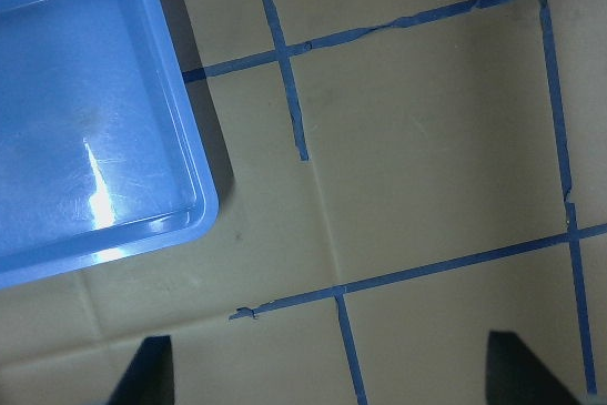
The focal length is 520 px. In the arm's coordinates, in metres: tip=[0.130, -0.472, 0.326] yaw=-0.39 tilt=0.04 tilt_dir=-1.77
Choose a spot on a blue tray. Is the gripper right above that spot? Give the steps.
Blue tray: pixel (70, 164)
Where the gripper would land: (299, 168)
Gap right in the image ≈ -0.216 m
Gap up in the image ≈ 0.010 m
Image right, in the arm's axes = (cos(yaw), sin(yaw)) = (cos(-0.39), sin(-0.39)) = (0.925, -0.380)
Image up, in the arm's axes = (-sin(yaw), cos(yaw)) = (0.380, 0.925)
Move = gap right · image right + gap up · image up = -0.216 · (0.925, -0.380) + 0.010 · (0.380, 0.925) = (-0.196, 0.091) m
New position = tip + move = (0.130, -0.472) + (-0.196, 0.091) = (-0.066, -0.381) m
Length of the move = √((-0.196)² + 0.091²) = 0.216 m
Lined up (within 0.02 m)? 0.216 ≥ 0.02, so no
